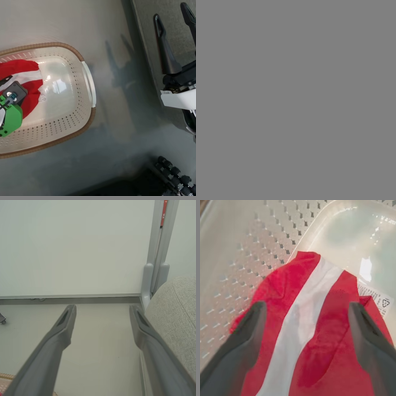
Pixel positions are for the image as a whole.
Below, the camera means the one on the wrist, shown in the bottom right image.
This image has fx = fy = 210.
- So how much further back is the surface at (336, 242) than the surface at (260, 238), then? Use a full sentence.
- Relative to the surface at (260, 238), the surface at (336, 242) is further back by 9.1 centimeters.
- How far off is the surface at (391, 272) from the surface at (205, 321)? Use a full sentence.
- The estimated distance from the surface at (391, 272) to the surface at (205, 321) is 20.4 centimeters.
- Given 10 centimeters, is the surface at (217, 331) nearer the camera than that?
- no
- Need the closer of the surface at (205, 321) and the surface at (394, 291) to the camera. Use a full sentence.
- In this photo, of the surface at (205, 321) and the surface at (394, 291), the one closer to the camera is the surface at (205, 321).
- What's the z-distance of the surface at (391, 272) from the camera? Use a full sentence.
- The camera's distance to the surface at (391, 272) comes out to 23.8 centimeters.
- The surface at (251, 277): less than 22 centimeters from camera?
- yes
